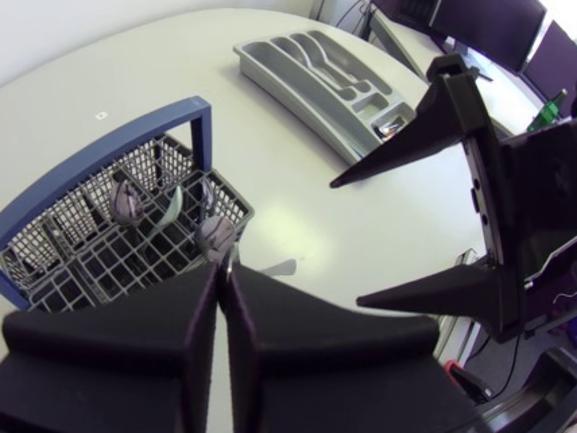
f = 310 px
Measured in 3D, the distance from the spot at pixel <387, 2> to the spot at pixel <136, 278> is 142 cm.
Relative to the camera, the spot at pixel <185, 140> sits at a depth of 45 cm.
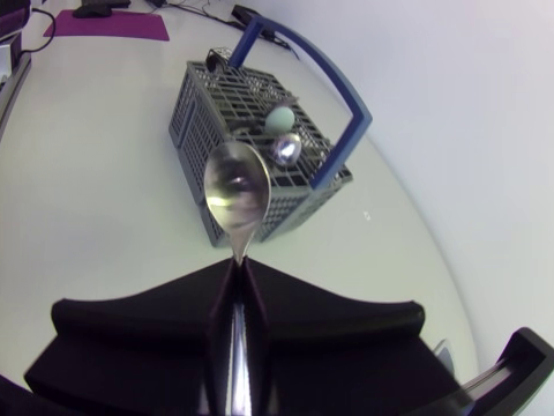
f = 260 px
Measured in 3D, the distance from the spot at pixel <457, 98> to the spot at pixel <291, 214> is 61 cm.
Relative to the camera, the spot at pixel <344, 171> sits at a depth of 31 cm.
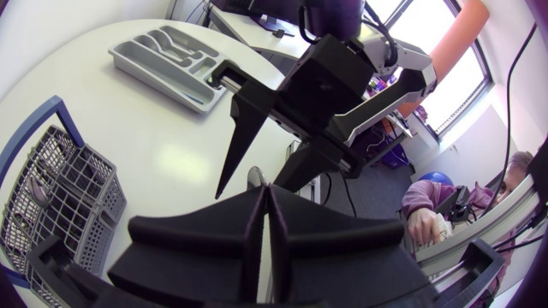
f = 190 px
Measured in 3D, the distance from the spot at pixel <272, 72> to the spot at pixel <188, 140> is 52 cm.
Relative to the camera, the spot at pixel <259, 20> sits at a depth of 122 cm.
